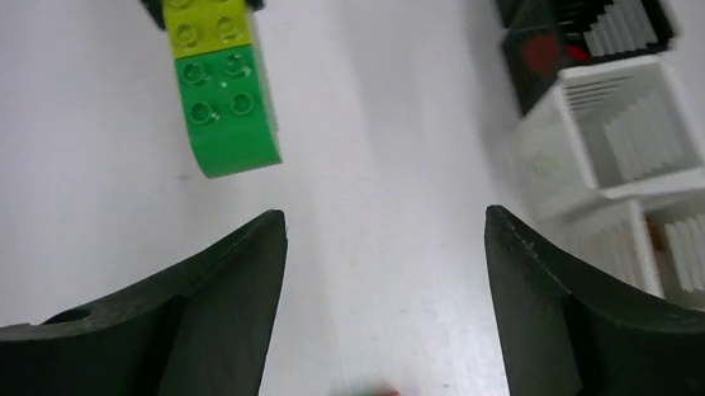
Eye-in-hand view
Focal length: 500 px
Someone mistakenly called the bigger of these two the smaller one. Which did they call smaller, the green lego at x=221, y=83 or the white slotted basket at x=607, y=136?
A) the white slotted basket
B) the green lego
A)
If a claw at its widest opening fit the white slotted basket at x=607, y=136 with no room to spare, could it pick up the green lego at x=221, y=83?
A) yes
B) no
A)
